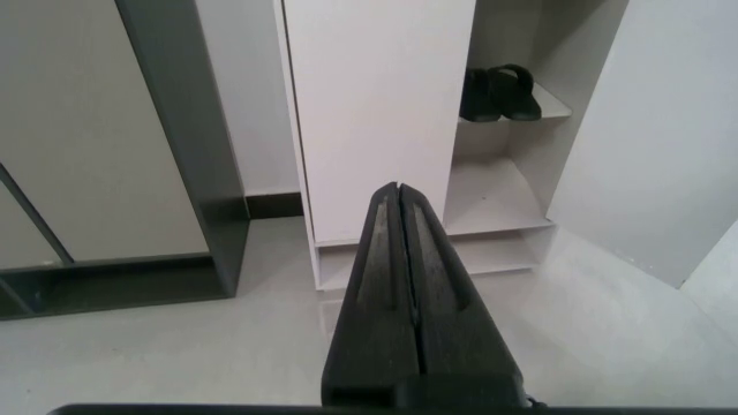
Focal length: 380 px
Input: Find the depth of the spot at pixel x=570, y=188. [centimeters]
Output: 71.9 centimeters
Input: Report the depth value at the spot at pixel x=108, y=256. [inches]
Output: 26.9 inches
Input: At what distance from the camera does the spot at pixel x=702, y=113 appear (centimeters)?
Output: 52.6 centimeters
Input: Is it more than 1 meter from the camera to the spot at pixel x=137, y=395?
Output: no
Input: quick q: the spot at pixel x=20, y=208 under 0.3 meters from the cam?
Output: no
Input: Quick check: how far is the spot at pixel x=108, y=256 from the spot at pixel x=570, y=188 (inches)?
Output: 34.2 inches
